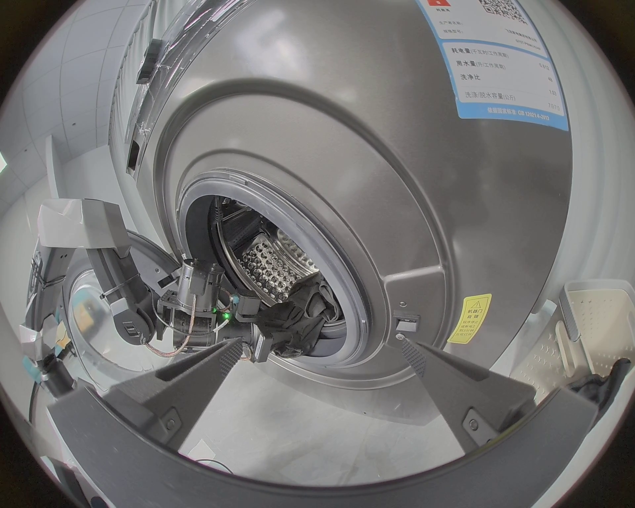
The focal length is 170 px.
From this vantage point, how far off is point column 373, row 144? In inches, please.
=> Measured from the camera, point column 373, row 144 is 2.9 in away.
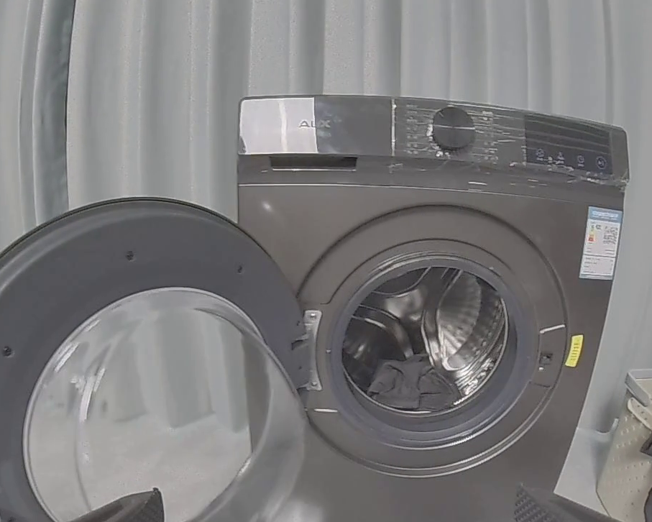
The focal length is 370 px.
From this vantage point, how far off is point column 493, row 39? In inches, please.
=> Measured from the camera, point column 493, row 39 is 36.0 in away.
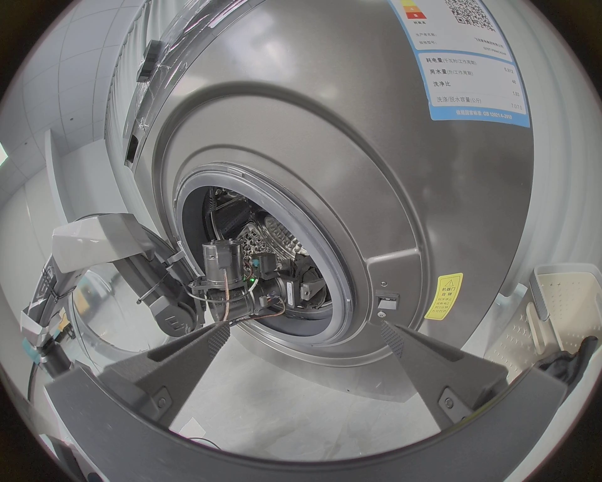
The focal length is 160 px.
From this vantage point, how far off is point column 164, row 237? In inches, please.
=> Measured from the camera, point column 164, row 237 is 12.6 in away.
